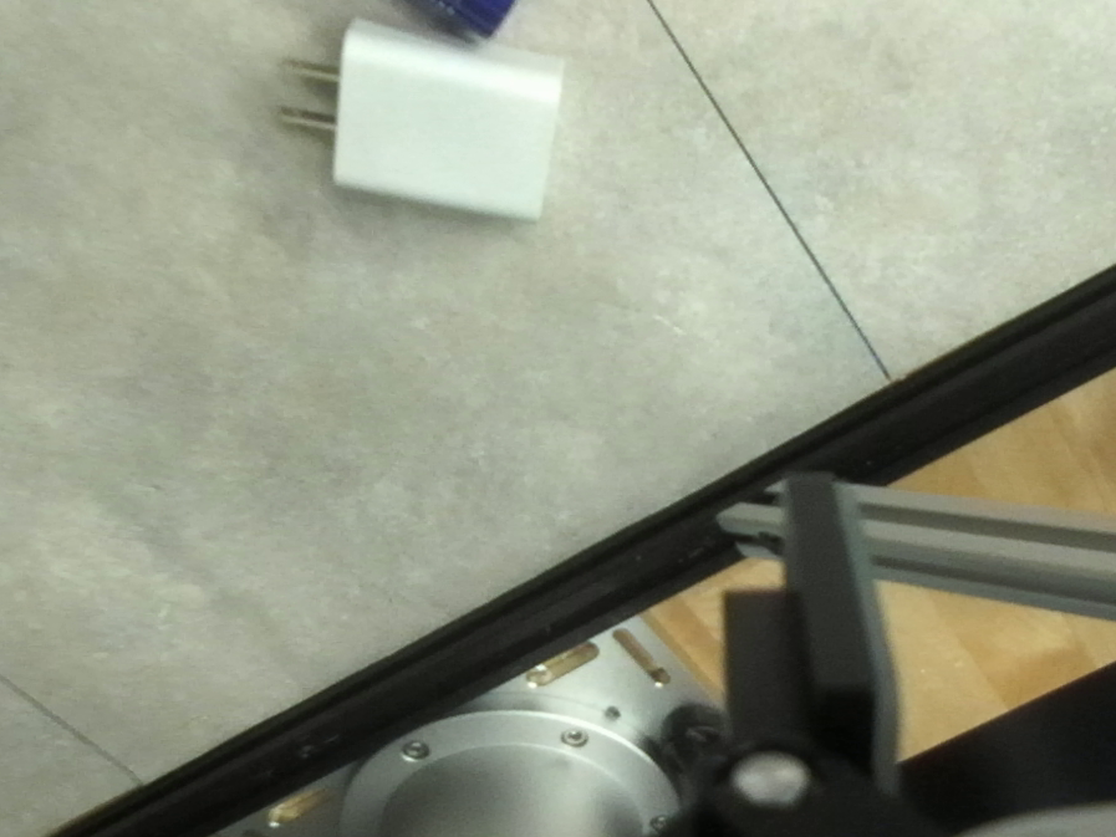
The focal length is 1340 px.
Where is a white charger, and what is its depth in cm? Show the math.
Pixel: (447, 105)
Opposite edges: (404, 196), (432, 38)
Span in the image = sqrt((432 - 404)**2 + (196 - 38)**2) = 160 px
Physical span ~ 3.9 cm
Depth = focal length * physical span / span in the image = 1340 * 3.9 / 160 = 32.7 cm
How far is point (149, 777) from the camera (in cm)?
47.5
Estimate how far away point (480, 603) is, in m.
0.441
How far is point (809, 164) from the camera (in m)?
0.364
